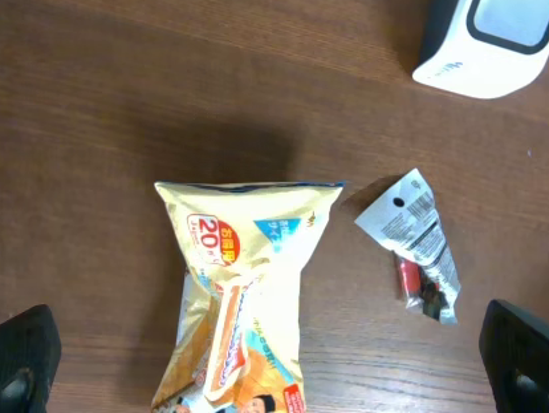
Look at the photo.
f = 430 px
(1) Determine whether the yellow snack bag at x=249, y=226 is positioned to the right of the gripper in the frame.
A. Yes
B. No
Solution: B
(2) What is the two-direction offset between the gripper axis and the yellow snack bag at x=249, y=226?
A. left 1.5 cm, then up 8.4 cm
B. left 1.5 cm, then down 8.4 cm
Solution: B
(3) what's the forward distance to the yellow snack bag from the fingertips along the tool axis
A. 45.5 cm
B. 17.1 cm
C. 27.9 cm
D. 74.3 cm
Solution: B
